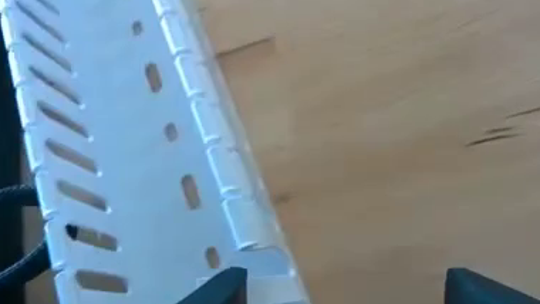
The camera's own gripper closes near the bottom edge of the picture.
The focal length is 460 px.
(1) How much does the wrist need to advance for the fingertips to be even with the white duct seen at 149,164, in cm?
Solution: ~6.5 cm
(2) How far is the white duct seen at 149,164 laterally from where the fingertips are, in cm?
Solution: left: 6.5 cm
